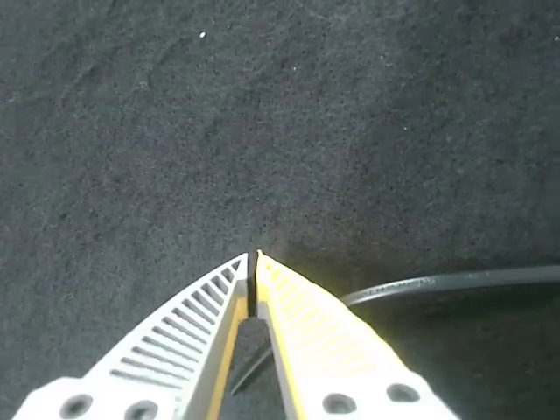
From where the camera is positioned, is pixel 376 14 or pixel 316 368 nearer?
pixel 316 368

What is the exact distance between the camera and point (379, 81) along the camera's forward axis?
12.7 cm

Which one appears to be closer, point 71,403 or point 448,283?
point 71,403

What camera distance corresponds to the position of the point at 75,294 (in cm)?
15.7

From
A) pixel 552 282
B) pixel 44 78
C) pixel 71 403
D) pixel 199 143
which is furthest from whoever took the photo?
pixel 44 78

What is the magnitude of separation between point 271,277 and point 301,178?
37 mm

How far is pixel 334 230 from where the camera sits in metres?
0.130

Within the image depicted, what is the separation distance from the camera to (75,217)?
159mm

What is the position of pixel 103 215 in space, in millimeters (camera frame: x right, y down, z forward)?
(-65, 4, 155)

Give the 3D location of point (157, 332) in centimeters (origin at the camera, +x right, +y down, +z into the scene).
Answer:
(-2.6, 2.9, 9.2)

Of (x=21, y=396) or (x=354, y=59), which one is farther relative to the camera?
(x=21, y=396)

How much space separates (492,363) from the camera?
116 millimetres

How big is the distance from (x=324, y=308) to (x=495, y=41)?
9.4 centimetres

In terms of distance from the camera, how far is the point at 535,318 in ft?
0.372

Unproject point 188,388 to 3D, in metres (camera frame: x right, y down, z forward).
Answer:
(-0.016, 0.035, 0.076)

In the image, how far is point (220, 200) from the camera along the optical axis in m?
0.141

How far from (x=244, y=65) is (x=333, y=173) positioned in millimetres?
50

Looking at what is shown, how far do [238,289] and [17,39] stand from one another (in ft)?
0.489

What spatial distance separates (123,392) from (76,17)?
0.151m

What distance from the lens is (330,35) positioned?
0.132 meters

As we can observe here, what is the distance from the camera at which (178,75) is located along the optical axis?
5.81 inches

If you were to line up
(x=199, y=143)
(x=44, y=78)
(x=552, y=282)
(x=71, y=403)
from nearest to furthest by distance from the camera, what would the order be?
(x=71, y=403), (x=552, y=282), (x=199, y=143), (x=44, y=78)
